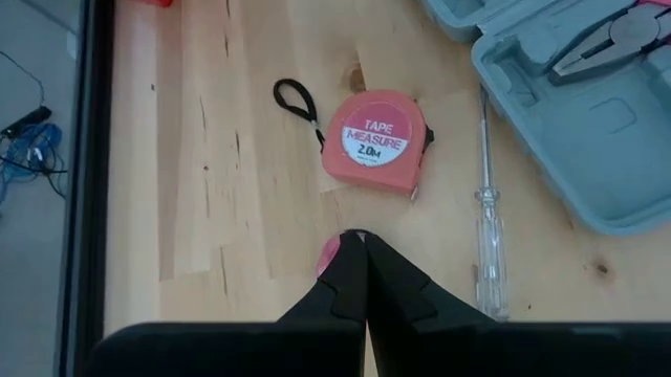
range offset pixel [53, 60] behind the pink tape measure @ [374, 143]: 157.0cm
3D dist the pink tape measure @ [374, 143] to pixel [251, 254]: 11.0cm
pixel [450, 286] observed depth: 18.4cm
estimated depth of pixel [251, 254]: 22.6cm
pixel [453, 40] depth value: 21.1cm
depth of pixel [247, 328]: 3.4cm
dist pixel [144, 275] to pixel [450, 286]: 21.5cm
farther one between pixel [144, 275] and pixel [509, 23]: Pixel [144, 275]
